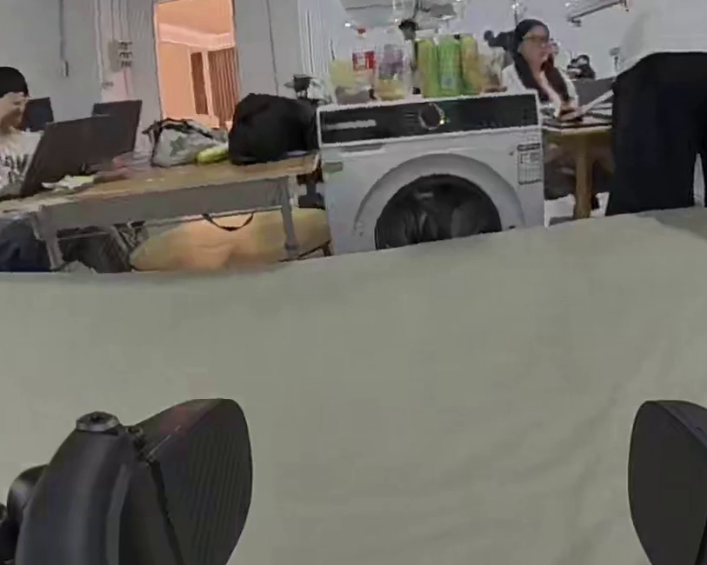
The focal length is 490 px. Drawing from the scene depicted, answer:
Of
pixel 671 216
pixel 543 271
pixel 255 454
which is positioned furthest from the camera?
pixel 671 216

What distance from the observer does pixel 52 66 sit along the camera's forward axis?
16.276 ft

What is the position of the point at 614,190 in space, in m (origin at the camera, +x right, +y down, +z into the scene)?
(0.611, -0.201, 1.036)

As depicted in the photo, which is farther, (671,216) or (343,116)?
(343,116)

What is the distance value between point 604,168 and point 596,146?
0.281 feet

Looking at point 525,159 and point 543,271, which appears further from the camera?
point 525,159

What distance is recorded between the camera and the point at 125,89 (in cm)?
556.8

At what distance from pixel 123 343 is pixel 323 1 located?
711.5cm

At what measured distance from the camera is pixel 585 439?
38.4 centimetres

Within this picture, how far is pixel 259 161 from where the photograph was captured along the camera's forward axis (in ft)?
3.852

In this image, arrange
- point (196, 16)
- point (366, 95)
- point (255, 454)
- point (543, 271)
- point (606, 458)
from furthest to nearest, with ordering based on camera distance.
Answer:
point (196, 16), point (366, 95), point (543, 271), point (255, 454), point (606, 458)

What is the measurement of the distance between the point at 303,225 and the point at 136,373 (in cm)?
86.3

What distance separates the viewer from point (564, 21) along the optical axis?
679.4cm

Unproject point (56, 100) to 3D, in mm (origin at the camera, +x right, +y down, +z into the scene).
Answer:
(-3674, -1966, 5087)

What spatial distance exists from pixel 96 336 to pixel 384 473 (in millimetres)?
526

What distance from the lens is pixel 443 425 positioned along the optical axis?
0.446 m

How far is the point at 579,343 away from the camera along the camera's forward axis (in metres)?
0.525

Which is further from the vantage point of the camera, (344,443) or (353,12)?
(353,12)

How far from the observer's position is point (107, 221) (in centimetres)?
129.1

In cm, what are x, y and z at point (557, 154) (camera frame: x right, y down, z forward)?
(56.0, -34.4, 124.3)

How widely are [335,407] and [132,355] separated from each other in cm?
32.2

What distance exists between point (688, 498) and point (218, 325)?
697 millimetres

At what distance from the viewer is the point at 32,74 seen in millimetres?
4697
